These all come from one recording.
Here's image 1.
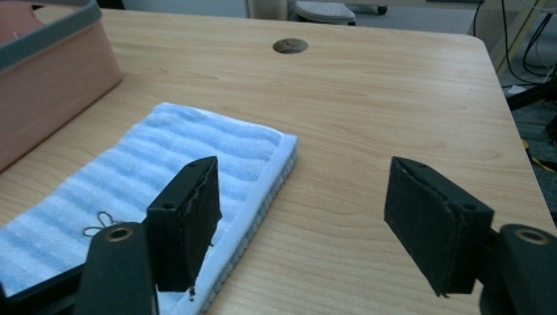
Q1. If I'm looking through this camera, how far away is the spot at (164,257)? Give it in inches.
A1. The spot at (164,257) appears at a camera distance of 2.7 inches.

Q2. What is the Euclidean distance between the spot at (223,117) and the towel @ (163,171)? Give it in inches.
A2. The 3D distance between the spot at (223,117) and the towel @ (163,171) comes to 2.8 inches.

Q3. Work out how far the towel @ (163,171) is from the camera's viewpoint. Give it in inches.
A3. The towel @ (163,171) sits 8.7 inches from the camera.

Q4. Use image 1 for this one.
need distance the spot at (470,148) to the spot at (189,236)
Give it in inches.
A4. The segment joining the spot at (470,148) and the spot at (189,236) has a length of 10.0 inches.

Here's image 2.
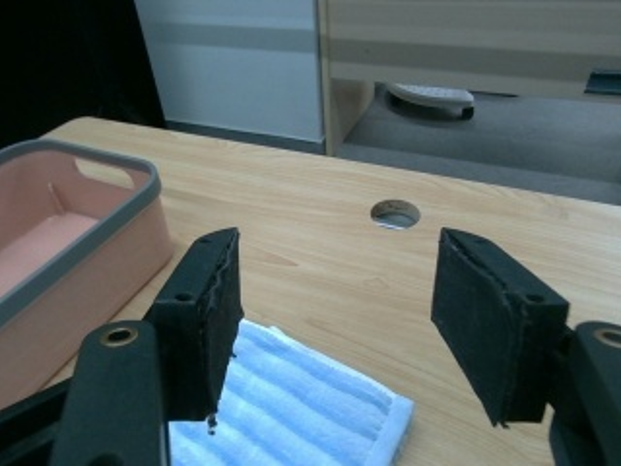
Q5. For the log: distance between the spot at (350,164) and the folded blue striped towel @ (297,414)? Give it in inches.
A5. The distance separating the spot at (350,164) and the folded blue striped towel @ (297,414) is roughly 12.7 inches.

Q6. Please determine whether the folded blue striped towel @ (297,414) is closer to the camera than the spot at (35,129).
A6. Yes

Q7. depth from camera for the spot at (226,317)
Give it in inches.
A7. The spot at (226,317) appears at a camera distance of 3.3 inches.

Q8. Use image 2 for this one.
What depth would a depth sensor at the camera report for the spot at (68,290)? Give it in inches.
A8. In camera coordinates, the spot at (68,290) has a depth of 11.5 inches.

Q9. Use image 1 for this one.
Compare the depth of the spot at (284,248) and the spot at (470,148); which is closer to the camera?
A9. Checking the spot at (284,248) against the spot at (470,148), the one with less depth is the spot at (284,248).

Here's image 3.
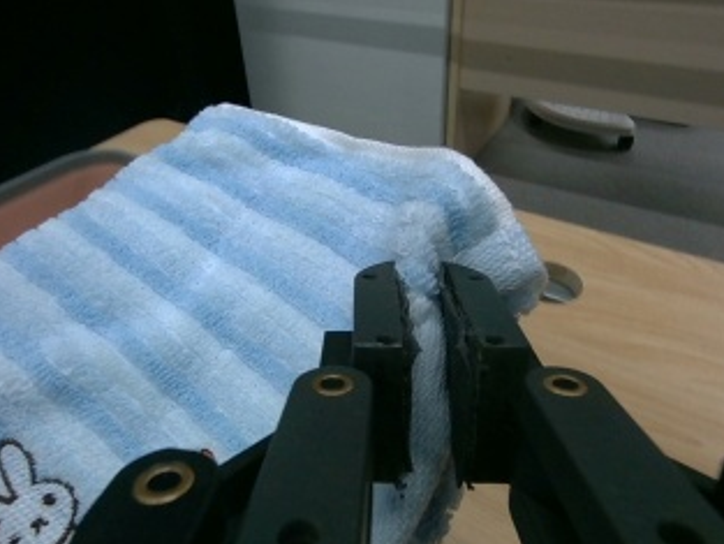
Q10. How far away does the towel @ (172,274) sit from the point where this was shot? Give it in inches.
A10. Looking through the camera, the towel @ (172,274) is about 5.5 inches away.

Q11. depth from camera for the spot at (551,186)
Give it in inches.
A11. As far as I can tell, the spot at (551,186) is 61.7 inches from the camera.

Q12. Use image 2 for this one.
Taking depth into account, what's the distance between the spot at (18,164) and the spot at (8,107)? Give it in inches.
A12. Going straight from the spot at (18,164) to the spot at (8,107) covers 45.1 inches.

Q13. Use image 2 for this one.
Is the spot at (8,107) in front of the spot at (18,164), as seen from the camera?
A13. No

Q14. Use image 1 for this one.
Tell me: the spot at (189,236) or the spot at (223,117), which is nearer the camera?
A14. Looking at the spot at (189,236) and the spot at (223,117), what sits nearer the lens is the spot at (189,236).

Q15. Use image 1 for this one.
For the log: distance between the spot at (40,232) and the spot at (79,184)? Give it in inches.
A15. The distance separating the spot at (40,232) and the spot at (79,184) is roughly 1.6 inches.

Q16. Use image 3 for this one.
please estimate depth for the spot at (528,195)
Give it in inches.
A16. Seen from the camera, the spot at (528,195) lies at a depth of 60.4 inches.

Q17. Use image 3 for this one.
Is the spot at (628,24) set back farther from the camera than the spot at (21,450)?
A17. Yes

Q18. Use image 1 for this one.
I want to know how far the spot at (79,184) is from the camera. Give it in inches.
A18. The estimated depth of the spot at (79,184) from the camera is 8.3 inches.

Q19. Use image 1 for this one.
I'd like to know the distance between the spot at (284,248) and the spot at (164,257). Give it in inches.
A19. The spot at (164,257) lies at a distance from the spot at (284,248) of about 5.1 inches.

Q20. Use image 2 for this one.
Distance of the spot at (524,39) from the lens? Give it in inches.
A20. Measured from the camera, the spot at (524,39) is 46.4 inches away.

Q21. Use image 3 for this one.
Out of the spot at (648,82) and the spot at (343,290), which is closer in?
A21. For the spot at (648,82) versus the spot at (343,290), closer to the camera is the spot at (343,290).

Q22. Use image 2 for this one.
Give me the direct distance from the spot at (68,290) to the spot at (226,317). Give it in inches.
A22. The spot at (226,317) lies at a distance from the spot at (68,290) of about 10.3 inches.

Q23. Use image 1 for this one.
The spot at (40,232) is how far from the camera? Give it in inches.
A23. The spot at (40,232) sits 7.3 inches from the camera.

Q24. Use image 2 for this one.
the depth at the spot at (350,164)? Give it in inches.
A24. Relative to the camera, the spot at (350,164) sits at a depth of 20.1 inches.

